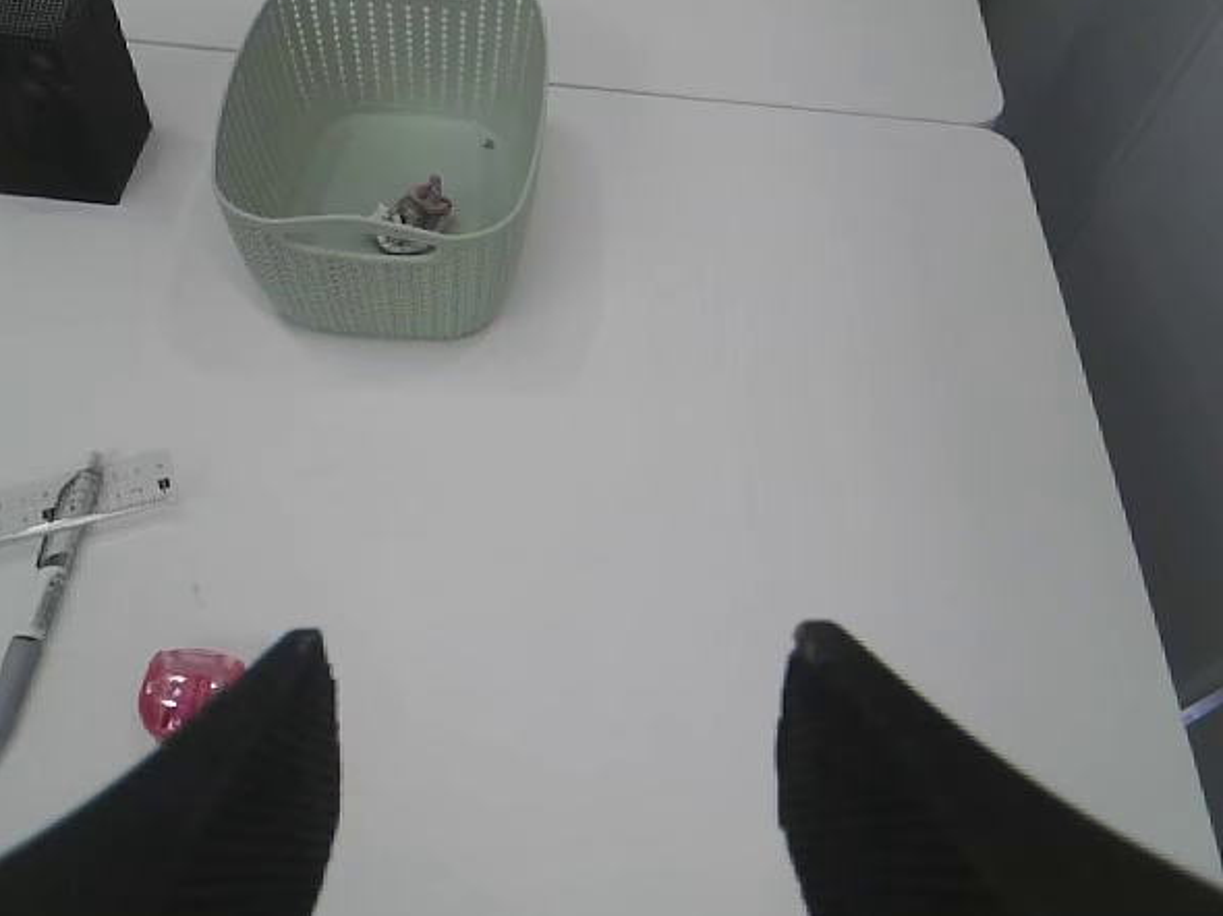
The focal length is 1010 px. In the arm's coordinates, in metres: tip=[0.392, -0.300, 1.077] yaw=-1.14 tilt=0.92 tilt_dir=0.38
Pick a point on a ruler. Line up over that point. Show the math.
Ruler: pixel (17, 512)
Where the gripper would land: (488, 884)
Offset right in the picture ≈ -0.216 m
Offset up in the picture ≈ 0.160 m
Picture right, in the arm's axes = (cos(yaw), sin(yaw)) = (cos(-1.14), sin(-1.14)) = (0.418, -0.909)
Picture up, in the arm's axes = (-sin(yaw), cos(yaw)) = (0.909, 0.418)
Move = offset right × picture right + offset up × picture up = -0.216 × (0.418, -0.909) + 0.160 × (0.909, 0.418) = (0.055, 0.263) m
New position = tip + move = (0.392, -0.300) + (0.055, 0.263) = (0.447, -0.037) m
Length of the move = √(0.055² + 0.263²) = 0.269 m
Lined up before moving (within 0.02 m)? 0.269 ≥ 0.02, so no
